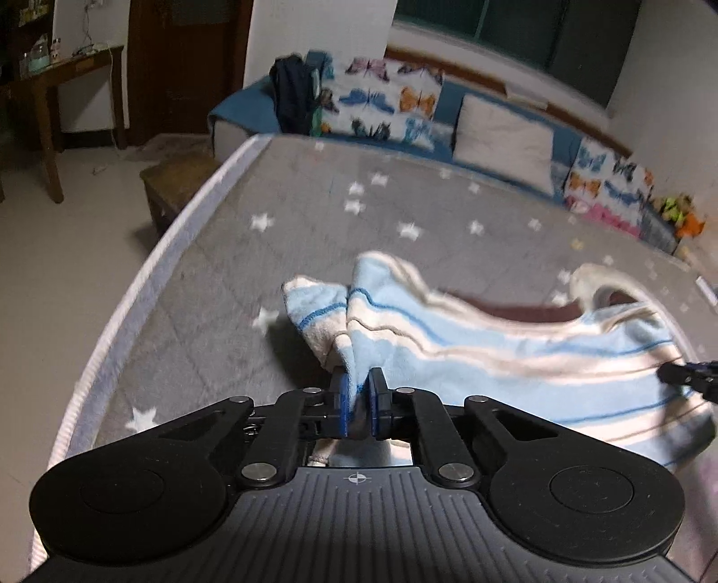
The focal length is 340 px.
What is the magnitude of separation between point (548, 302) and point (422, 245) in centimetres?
15.1

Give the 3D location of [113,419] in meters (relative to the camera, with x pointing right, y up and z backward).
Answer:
(-0.148, -0.076, -0.154)

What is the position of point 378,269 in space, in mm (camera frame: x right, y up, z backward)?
(14, 16, -219)

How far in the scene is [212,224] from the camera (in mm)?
300

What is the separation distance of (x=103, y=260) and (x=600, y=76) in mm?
3675

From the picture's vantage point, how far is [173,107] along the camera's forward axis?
73.47 inches

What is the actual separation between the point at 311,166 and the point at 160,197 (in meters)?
0.62

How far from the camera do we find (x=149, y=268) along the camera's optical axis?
0.24 meters

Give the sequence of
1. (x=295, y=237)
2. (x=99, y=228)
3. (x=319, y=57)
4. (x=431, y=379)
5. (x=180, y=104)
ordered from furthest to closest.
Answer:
(x=180, y=104)
(x=319, y=57)
(x=99, y=228)
(x=295, y=237)
(x=431, y=379)

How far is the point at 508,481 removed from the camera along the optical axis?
2.13 inches

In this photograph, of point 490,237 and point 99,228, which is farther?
point 99,228

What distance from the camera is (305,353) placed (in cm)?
22.1

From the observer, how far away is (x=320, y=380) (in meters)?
0.21

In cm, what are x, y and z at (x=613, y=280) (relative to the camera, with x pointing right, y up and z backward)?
(39.3, 2.3, -40.2)

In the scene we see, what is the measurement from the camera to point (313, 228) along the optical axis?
0.32m

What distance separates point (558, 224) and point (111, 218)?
1.73m

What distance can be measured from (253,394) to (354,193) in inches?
10.87

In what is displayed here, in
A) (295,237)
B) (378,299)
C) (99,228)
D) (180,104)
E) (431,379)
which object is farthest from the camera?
(180,104)

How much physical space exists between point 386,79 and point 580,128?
1459mm

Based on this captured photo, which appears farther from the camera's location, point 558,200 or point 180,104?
point 180,104

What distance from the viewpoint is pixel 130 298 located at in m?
0.22

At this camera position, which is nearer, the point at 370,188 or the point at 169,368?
the point at 169,368

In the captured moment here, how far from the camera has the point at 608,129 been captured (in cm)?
205.1
